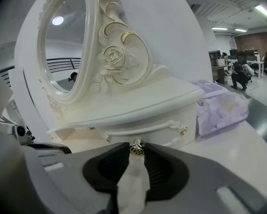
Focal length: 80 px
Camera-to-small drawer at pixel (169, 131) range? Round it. 10 cm
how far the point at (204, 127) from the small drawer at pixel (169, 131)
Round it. 5 cm
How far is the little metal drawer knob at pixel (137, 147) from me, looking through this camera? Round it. 10 cm
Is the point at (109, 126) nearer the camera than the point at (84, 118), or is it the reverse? The point at (109, 126)
